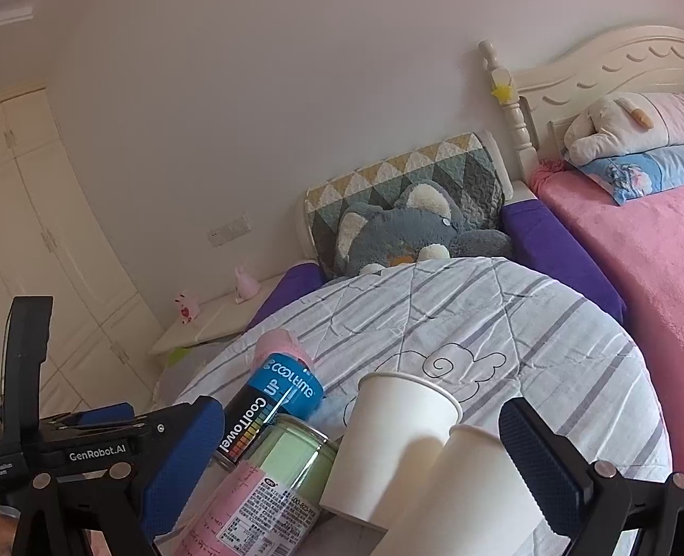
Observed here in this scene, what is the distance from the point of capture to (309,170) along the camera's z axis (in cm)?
129.1

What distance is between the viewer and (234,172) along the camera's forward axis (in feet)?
4.499

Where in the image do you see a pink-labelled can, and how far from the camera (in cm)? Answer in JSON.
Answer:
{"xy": [242, 523], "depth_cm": 14.8}

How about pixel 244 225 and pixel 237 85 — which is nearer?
pixel 237 85

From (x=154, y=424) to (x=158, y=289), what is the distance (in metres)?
2.007

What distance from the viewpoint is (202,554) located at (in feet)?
0.422

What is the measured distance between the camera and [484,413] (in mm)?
210

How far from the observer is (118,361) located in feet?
5.459

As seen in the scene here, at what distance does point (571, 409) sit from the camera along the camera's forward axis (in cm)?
17.1

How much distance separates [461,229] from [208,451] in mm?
935

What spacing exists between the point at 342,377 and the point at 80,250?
6.869 feet

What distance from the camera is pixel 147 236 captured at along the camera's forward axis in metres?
1.683

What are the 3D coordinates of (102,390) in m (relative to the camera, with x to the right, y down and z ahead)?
(-1.446, 0.625, 1.498)

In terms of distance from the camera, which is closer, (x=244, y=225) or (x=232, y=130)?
(x=232, y=130)

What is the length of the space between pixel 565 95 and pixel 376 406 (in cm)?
124.3

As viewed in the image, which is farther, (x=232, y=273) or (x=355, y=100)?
(x=232, y=273)

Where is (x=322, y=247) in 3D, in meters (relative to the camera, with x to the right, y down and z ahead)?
(-0.069, -0.109, 1.176)

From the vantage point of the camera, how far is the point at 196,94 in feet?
3.977
